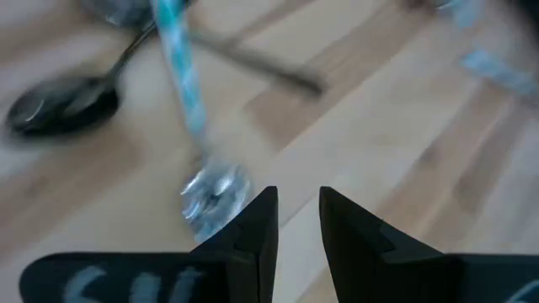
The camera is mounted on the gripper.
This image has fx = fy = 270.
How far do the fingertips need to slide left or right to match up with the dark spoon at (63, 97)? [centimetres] Left 14.1 cm
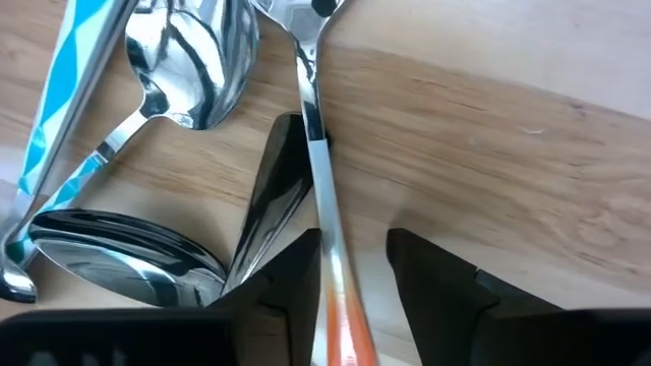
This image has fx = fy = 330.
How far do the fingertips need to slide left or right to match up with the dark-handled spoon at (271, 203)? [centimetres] Left 2.9 cm
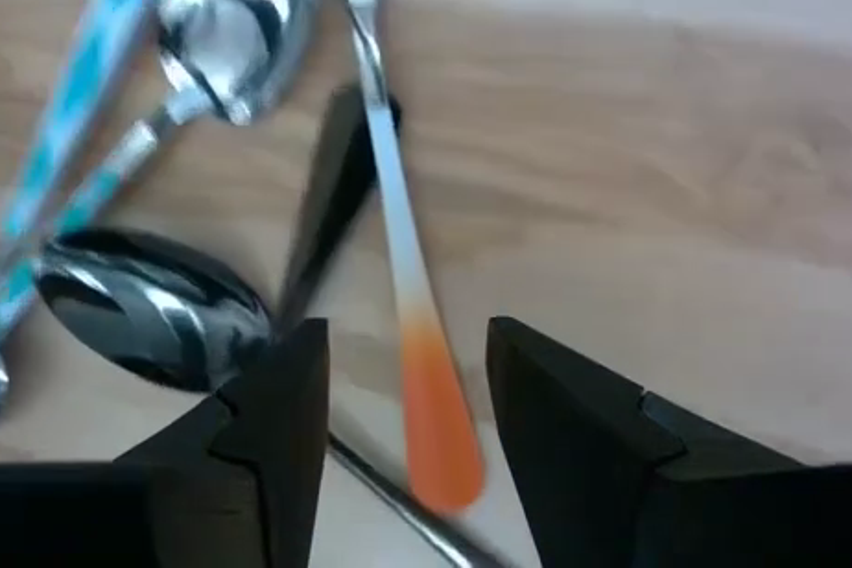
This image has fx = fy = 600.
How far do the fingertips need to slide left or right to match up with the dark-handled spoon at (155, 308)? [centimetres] Left 6.2 cm
